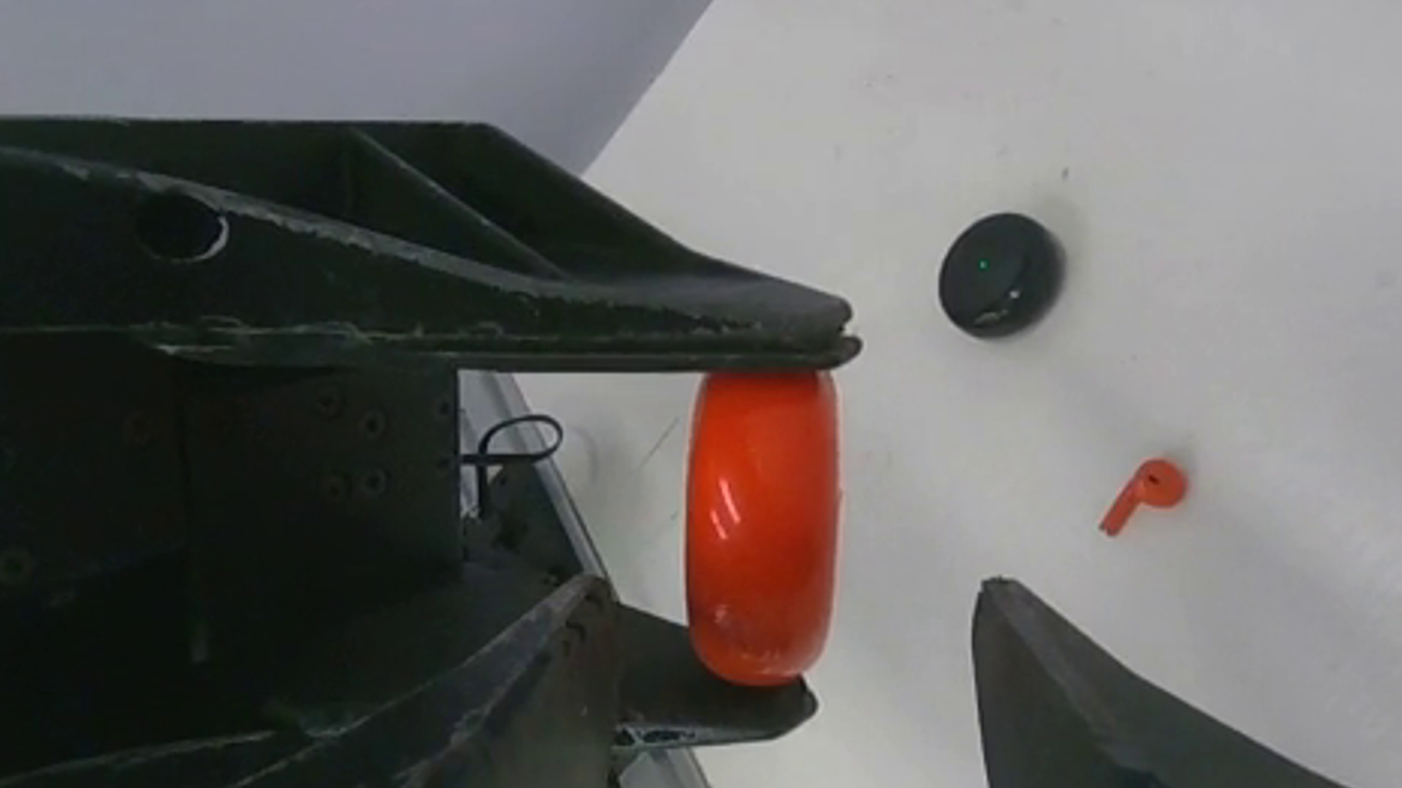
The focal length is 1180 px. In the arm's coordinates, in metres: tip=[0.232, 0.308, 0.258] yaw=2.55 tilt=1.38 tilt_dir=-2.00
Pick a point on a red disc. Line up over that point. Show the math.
Red disc: pixel (759, 527)
Where the gripper would land: (797, 598)
Error right in the picture ≈ -0.001 m
Error up in the picture ≈ 0.009 m
Picture right, in the arm's axes = (cos(yaw), sin(yaw)) = (cos(2.55), sin(2.55)) = (-0.830, 0.558)
Picture up, in the arm's axes = (-sin(yaw), cos(yaw)) = (-0.558, -0.830)
Move = error right × picture right + error up × picture up = -0.001 × (-0.830, 0.558) + 0.009 × (-0.558, -0.830) = (-0.004, -0.008) m
New position = tip + move = (0.232, 0.308) + (-0.004, -0.008) = (0.228, 0.300) m
Distance to move = √((-0.004)² + (-0.008)²) = 0.009 m
Lined up already (within 0.02 m)? 0.009 < 0.02, so yes
